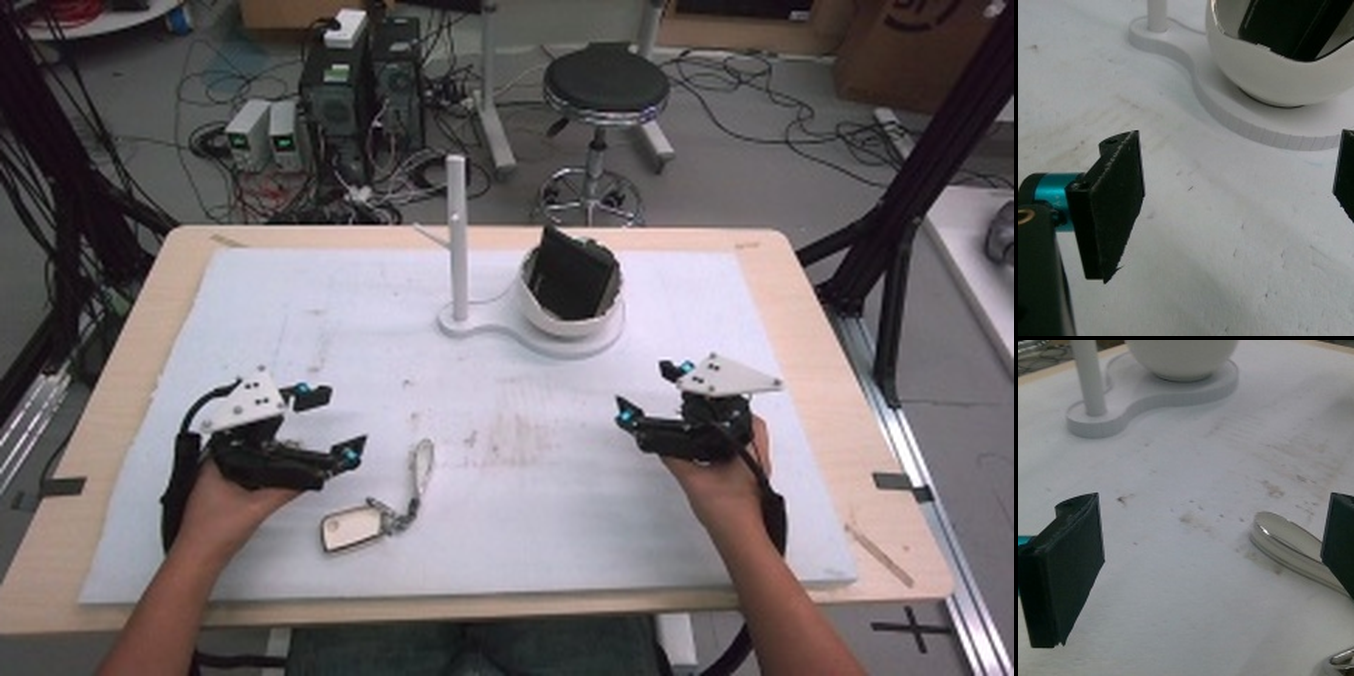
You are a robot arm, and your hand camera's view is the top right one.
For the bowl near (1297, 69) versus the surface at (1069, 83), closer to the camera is the bowl near (1297, 69).
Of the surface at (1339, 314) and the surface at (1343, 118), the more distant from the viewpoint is the surface at (1343, 118).
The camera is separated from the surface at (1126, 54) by 30.9 cm.
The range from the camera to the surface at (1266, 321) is 14.9 cm.
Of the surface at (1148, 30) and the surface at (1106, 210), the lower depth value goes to the surface at (1106, 210).
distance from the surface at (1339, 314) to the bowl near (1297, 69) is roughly 14.4 cm
